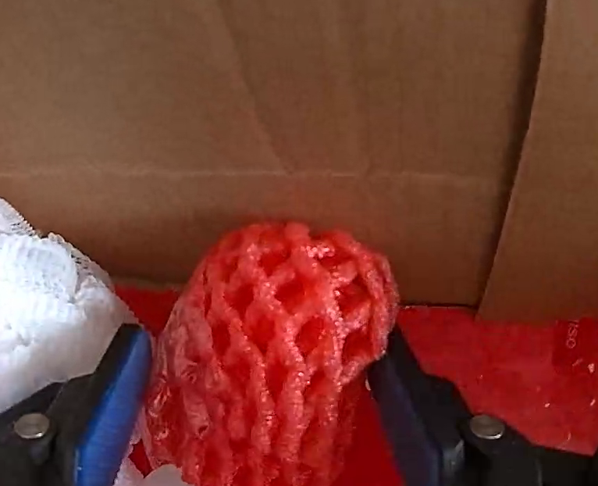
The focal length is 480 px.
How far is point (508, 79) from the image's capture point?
0.067 m

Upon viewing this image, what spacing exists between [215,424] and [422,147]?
0.239ft

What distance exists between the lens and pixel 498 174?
3.47 inches

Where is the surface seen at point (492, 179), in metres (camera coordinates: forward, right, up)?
(0.089, 0.039, 0.012)

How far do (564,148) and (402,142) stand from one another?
3.1 cm

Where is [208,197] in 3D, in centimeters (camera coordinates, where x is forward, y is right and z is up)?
(11.3, -2.2, 1.1)

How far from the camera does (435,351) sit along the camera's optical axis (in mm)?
144

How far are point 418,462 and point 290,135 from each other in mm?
66

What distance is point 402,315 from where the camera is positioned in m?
0.151

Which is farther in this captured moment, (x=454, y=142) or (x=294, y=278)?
(x=294, y=278)

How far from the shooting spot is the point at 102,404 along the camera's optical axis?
84 millimetres

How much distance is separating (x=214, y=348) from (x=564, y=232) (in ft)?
0.278

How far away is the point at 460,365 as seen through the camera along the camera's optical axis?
141 millimetres

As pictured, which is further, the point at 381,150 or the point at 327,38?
the point at 381,150

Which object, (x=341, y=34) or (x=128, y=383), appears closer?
(x=341, y=34)

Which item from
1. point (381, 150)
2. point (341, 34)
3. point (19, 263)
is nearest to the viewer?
point (341, 34)

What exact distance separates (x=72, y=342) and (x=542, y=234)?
0.392ft

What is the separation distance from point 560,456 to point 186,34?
10.1 centimetres

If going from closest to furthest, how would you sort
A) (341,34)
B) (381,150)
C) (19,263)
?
1. (341,34)
2. (381,150)
3. (19,263)

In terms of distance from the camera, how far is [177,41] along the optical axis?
72 millimetres

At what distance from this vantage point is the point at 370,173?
0.095 metres

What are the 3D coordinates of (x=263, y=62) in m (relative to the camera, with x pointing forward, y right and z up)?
(0.074, -0.005, 0.029)

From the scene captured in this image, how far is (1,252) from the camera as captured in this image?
106mm
